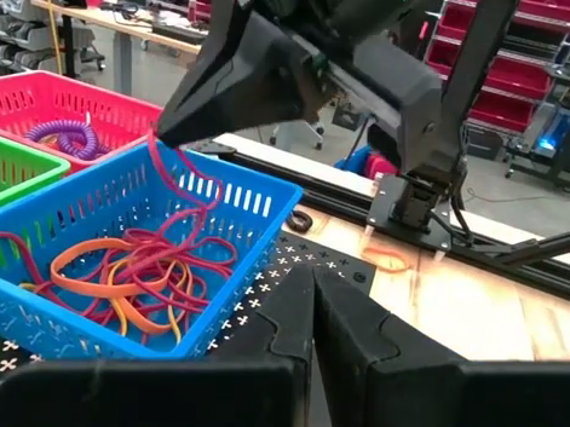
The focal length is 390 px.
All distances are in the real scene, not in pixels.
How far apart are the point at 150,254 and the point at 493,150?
4.033 m

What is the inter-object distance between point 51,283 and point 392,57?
18.9 centimetres

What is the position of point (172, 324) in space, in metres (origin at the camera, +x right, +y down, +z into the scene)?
(-0.057, 0.056, 0.195)

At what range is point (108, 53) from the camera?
344.5 cm

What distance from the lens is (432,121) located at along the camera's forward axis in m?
0.161

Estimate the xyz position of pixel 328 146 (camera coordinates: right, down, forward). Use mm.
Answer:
(328, -505, 2991)

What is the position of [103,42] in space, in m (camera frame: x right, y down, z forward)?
(-1.576, -1.480, 3.356)

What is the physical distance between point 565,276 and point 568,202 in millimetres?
3199

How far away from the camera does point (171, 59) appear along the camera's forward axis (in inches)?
155.44

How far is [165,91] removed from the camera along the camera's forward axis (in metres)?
3.305

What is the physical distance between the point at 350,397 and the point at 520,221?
3.110 m

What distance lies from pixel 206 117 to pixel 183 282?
0.094 meters

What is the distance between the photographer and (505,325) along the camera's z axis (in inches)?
18.73

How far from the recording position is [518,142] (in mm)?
3583

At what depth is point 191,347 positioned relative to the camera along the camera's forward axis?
0.433ft

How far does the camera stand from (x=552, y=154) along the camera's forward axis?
3476 mm

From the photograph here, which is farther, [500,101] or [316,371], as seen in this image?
[500,101]

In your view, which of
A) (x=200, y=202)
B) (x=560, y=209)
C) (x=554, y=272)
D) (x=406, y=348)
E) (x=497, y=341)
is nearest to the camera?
(x=406, y=348)

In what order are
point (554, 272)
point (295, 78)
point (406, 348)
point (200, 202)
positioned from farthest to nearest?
point (554, 272) → point (200, 202) → point (295, 78) → point (406, 348)

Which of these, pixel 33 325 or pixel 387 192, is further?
pixel 387 192

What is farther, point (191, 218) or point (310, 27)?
point (191, 218)

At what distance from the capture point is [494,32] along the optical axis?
453 mm

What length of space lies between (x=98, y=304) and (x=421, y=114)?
17.8 cm
